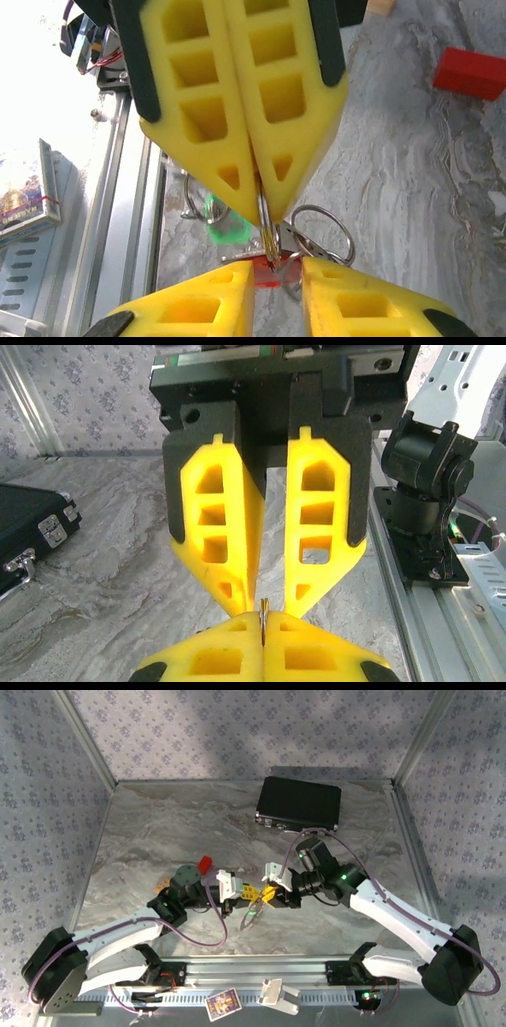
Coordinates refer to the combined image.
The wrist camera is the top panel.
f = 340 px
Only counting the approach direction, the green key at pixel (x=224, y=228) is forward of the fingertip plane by 6in.
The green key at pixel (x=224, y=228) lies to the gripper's left.
